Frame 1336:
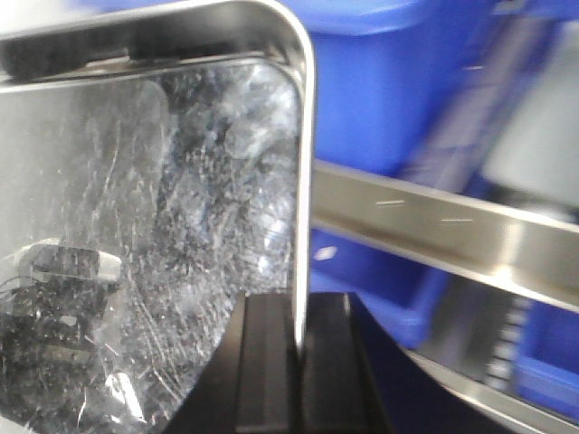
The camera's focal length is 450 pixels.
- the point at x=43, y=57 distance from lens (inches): 8.5
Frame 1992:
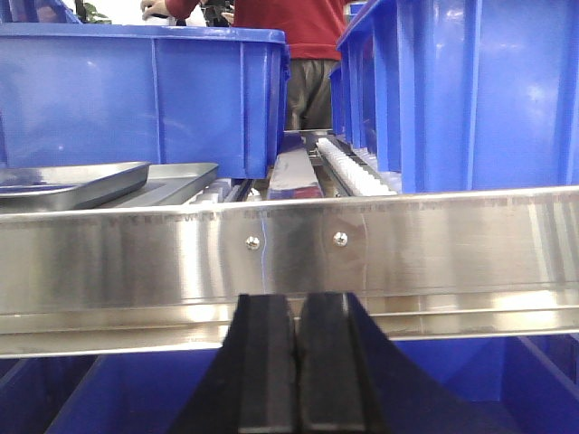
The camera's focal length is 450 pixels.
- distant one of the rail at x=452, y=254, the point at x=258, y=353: rail at x=452, y=254
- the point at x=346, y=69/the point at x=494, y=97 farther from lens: point at x=346, y=69
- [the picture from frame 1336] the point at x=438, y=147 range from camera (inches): 16.9
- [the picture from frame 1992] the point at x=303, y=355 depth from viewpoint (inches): 3.5
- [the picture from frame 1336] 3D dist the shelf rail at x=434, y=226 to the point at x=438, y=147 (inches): 3.8
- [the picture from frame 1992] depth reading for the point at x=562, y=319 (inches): 11.1
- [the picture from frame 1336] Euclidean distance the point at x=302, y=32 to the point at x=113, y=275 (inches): 4.7
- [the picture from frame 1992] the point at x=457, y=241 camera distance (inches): 10.8
